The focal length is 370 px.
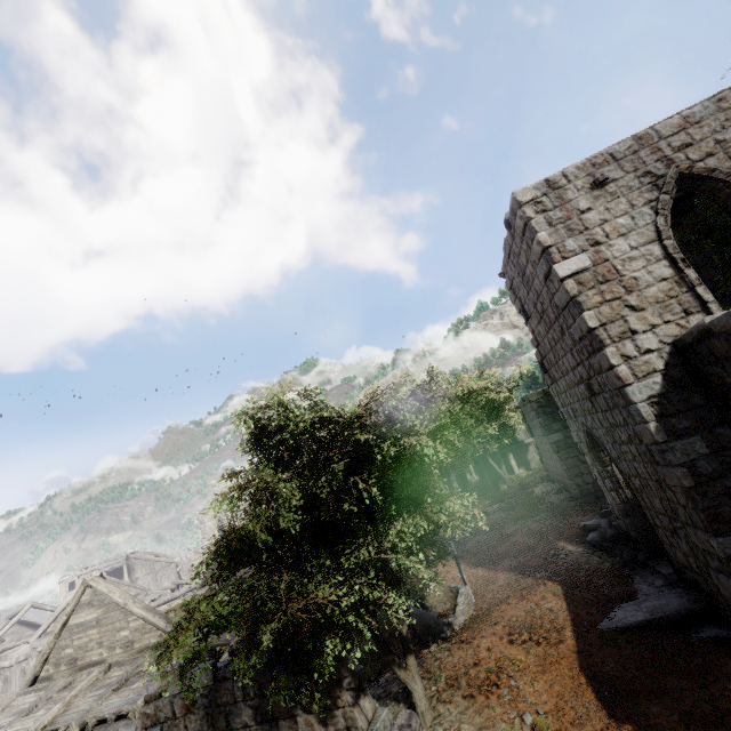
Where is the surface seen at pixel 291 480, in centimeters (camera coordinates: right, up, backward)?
(-130, -202, -644)

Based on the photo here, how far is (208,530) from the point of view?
147 ft

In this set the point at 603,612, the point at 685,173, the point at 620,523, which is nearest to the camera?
the point at 685,173

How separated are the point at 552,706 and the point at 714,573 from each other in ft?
13.1

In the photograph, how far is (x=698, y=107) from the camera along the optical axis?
792 cm

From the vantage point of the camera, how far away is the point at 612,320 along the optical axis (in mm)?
7559

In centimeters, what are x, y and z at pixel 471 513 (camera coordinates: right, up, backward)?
(214, -300, -741)

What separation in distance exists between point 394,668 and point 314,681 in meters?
2.07

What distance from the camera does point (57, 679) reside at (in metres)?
14.0

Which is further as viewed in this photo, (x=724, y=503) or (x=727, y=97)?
(x=727, y=97)

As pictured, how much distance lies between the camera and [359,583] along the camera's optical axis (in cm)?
609

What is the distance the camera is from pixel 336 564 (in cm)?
735

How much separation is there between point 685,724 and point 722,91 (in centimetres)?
1207

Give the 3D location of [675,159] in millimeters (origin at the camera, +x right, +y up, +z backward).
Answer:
(6655, 4424, -7844)

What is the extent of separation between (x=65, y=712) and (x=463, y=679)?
12.7 m

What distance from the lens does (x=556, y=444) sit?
55.4 feet

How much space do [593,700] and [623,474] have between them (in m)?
4.98

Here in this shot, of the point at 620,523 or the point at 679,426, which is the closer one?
the point at 679,426

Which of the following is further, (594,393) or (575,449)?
(575,449)

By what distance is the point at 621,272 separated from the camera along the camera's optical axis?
7.69 meters

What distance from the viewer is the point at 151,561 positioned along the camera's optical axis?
49.7m

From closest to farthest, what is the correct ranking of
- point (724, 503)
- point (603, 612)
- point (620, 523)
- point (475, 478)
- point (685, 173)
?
point (724, 503) → point (685, 173) → point (603, 612) → point (620, 523) → point (475, 478)

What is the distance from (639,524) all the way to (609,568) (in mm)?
1594
